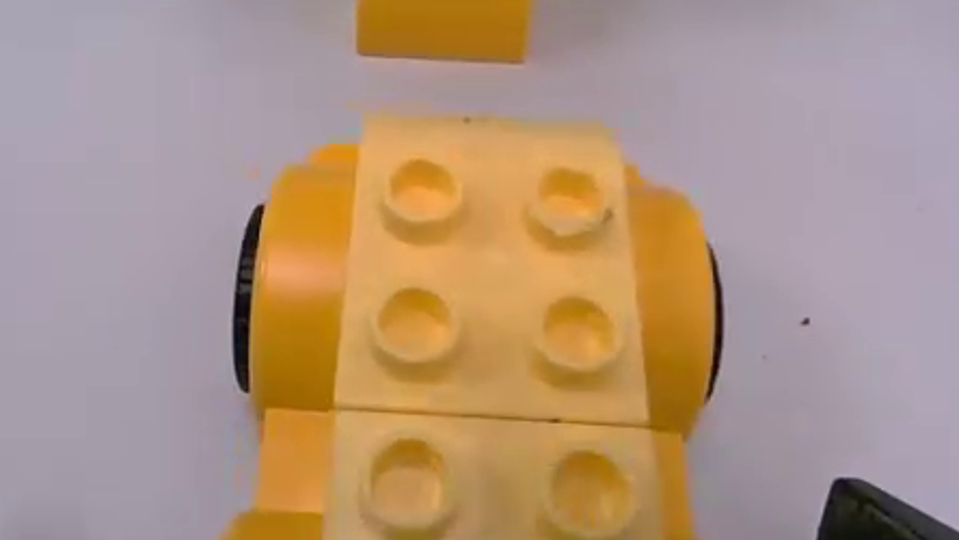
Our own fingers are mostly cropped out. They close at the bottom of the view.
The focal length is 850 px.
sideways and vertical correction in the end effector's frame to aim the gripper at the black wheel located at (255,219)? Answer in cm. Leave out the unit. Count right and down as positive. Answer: -1.9, -2.6
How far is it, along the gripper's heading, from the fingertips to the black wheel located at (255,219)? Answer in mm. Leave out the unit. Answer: 28
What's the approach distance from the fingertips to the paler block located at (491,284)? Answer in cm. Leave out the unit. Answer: 0.9
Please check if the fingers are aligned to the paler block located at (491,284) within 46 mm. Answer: Yes.
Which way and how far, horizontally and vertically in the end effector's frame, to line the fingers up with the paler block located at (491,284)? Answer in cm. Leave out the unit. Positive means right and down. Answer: 0.9, -2.7
